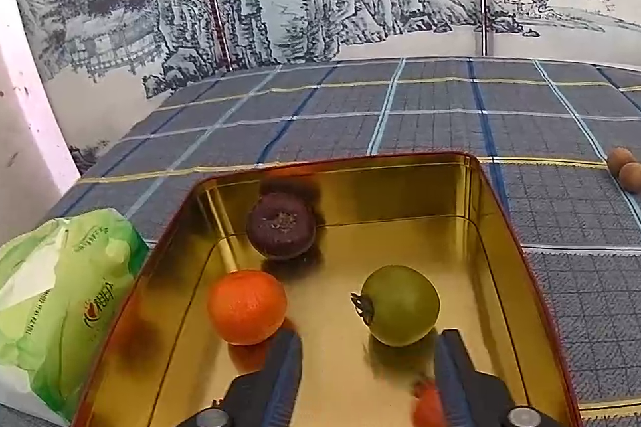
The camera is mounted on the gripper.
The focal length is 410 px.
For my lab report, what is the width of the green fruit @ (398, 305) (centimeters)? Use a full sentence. Width-wise, the green fruit @ (398, 305) comes in at 3.4cm.
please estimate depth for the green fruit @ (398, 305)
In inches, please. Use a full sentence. Along the camera's viewing axis, the green fruit @ (398, 305) is 6.8in out.
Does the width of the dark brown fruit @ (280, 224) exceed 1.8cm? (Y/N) Y
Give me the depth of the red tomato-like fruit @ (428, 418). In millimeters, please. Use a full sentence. The camera sees the red tomato-like fruit @ (428, 418) at a depth of 134mm.
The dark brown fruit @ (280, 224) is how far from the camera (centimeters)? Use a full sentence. The z-distance from the camera to the dark brown fruit @ (280, 224) is 23.5cm.
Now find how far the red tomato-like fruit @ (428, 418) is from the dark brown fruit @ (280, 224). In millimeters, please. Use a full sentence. The vector from the dark brown fruit @ (280, 224) to the red tomato-like fruit @ (428, 418) has a length of 144mm.
